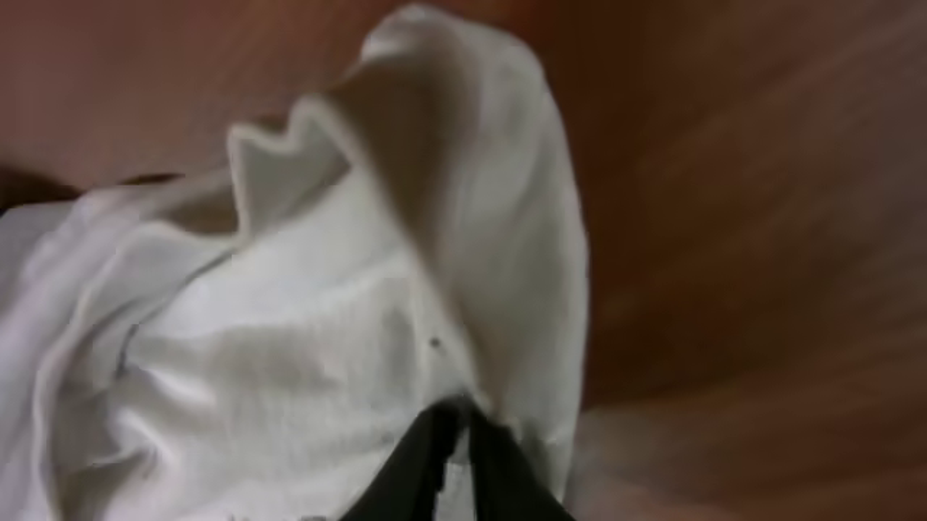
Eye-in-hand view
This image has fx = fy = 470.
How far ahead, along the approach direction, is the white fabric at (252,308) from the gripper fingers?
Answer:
29 mm
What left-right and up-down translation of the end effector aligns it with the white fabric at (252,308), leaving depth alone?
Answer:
52 mm to the left and 11 mm up
